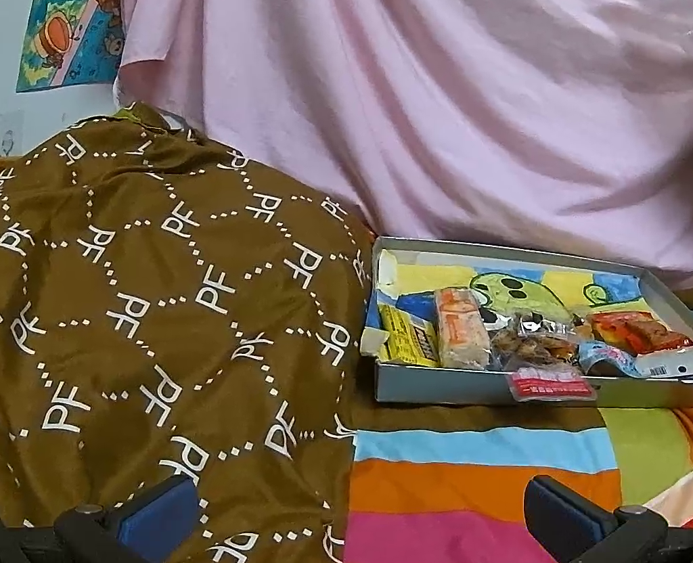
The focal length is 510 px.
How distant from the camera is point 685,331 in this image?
461mm

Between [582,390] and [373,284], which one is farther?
[373,284]

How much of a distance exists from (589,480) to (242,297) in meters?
0.285

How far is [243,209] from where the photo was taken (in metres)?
0.426

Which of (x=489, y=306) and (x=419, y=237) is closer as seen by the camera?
(x=489, y=306)

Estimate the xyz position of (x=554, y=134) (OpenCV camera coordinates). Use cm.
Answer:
(25.6, -19.2, 58.1)

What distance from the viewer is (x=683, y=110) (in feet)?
1.878

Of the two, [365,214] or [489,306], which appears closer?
[489,306]

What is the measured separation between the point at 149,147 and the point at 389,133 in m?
0.279

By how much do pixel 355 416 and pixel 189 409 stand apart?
0.450 feet

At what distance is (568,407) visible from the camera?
0.367m

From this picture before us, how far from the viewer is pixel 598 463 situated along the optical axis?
0.317 m

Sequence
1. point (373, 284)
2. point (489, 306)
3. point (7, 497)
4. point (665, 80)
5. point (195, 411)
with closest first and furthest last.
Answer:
point (7, 497), point (195, 411), point (373, 284), point (489, 306), point (665, 80)

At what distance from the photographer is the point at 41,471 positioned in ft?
0.694

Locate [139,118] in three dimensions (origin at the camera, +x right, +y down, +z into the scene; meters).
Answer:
(-0.225, -0.185, 0.505)

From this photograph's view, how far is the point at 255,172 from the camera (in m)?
0.459

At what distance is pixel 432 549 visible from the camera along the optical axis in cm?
25.9

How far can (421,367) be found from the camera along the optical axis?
1.169 ft

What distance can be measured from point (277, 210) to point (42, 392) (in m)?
0.247

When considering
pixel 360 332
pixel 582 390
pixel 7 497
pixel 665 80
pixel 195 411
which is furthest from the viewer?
pixel 665 80

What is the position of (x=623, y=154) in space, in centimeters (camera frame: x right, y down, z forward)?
(35.5, -17.8, 57.7)

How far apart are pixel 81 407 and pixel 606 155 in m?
0.625

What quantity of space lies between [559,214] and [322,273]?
1.112 ft
